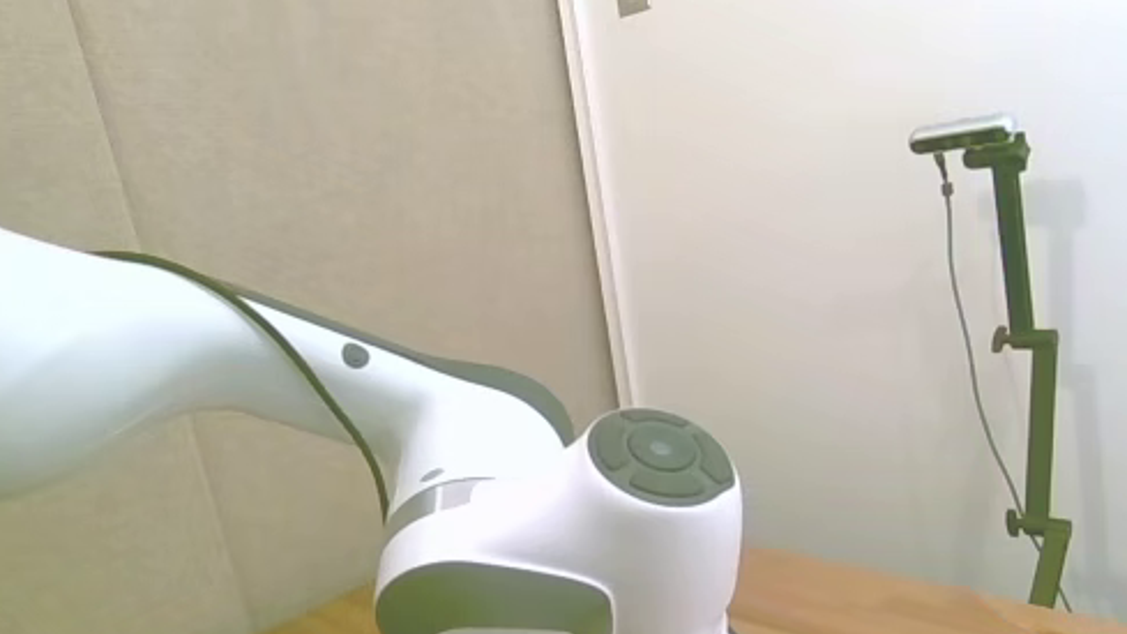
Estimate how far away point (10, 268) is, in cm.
32.7
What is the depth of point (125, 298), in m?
0.363
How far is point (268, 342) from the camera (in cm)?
43.2
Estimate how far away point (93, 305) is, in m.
0.346
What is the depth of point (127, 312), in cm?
35.9
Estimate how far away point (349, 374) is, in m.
0.458
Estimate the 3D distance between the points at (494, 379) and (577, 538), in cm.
13.2
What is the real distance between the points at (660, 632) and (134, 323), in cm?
26.3
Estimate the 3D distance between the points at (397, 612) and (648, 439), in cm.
13.6
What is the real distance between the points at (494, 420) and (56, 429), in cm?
19.2
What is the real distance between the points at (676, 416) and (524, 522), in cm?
8.9
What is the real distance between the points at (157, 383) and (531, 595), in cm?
18.0
